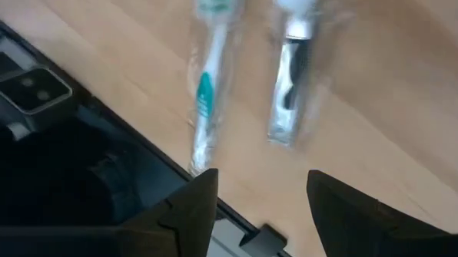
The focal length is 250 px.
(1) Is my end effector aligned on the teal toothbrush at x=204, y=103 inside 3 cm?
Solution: no
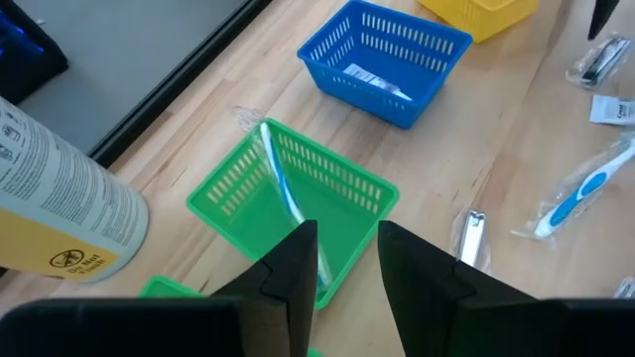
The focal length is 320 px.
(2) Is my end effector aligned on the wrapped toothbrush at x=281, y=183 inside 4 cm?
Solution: no
